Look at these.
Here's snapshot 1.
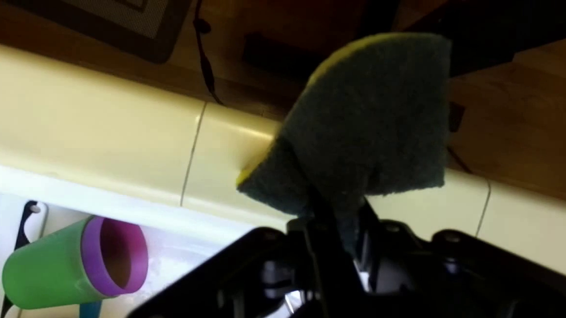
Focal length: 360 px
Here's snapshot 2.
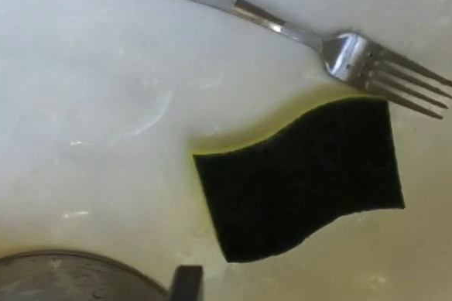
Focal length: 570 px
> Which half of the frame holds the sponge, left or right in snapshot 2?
right
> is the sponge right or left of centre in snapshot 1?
right
